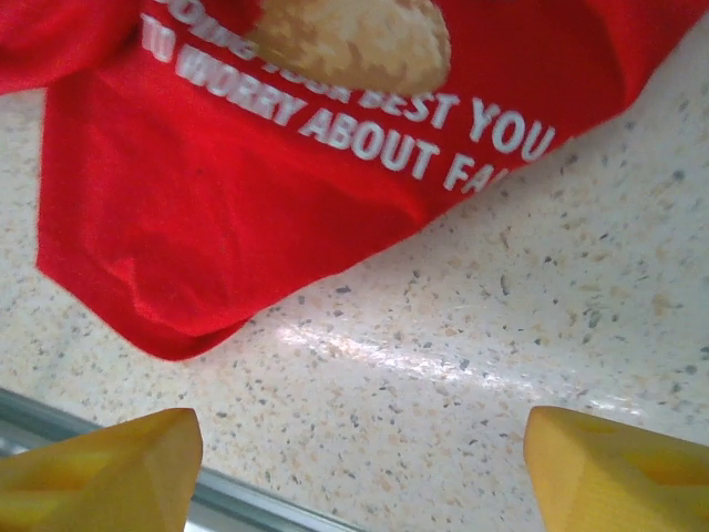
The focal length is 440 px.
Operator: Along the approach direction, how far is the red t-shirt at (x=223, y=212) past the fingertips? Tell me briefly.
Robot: Looks like 78 mm.
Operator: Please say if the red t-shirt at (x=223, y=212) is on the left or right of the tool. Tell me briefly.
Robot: The red t-shirt at (x=223, y=212)? left.
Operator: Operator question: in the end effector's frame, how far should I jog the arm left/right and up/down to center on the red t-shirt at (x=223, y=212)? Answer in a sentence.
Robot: It's 49 mm left and 23 mm up in the gripper's frame.
